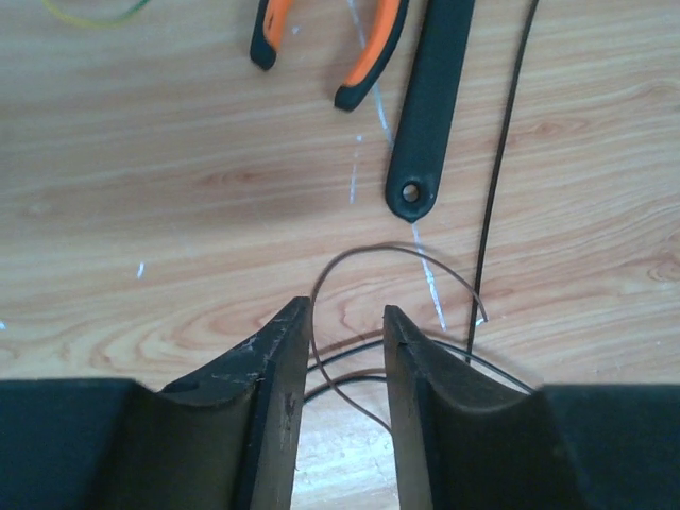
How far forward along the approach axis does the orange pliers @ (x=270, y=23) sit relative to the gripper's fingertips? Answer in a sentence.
Ignoring sideways offset, the orange pliers @ (x=270, y=23) is ahead of the fingertips along the gripper's pointing direction by 93mm.
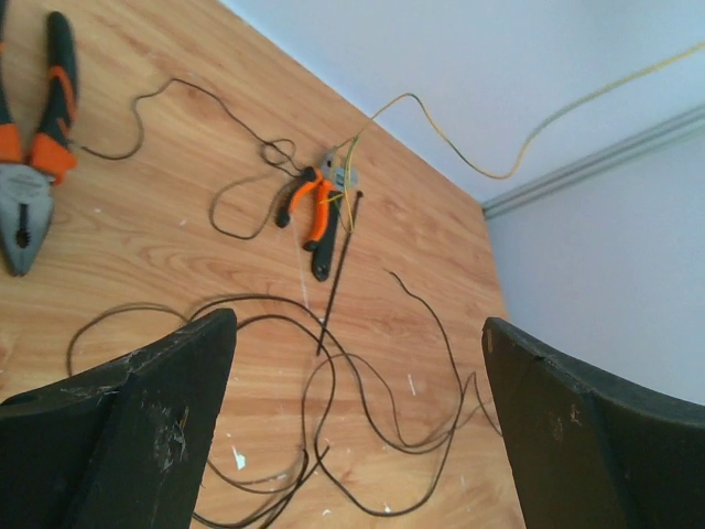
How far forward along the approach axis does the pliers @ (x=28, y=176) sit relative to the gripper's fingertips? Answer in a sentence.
Ignoring sideways offset, the pliers @ (x=28, y=176) is ahead of the fingertips along the gripper's pointing direction by 122mm.
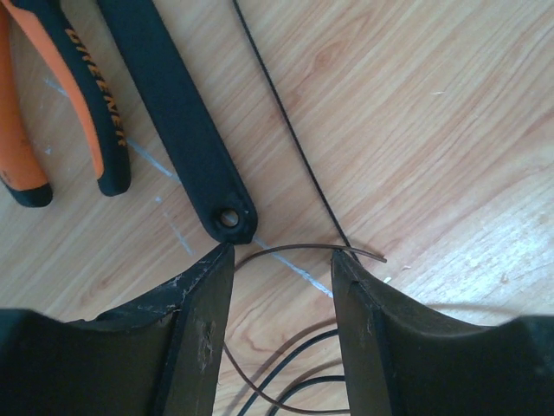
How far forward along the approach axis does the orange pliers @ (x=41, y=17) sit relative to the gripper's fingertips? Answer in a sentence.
Ignoring sideways offset, the orange pliers @ (x=41, y=17) is ahead of the fingertips along the gripper's pointing direction by 44mm.
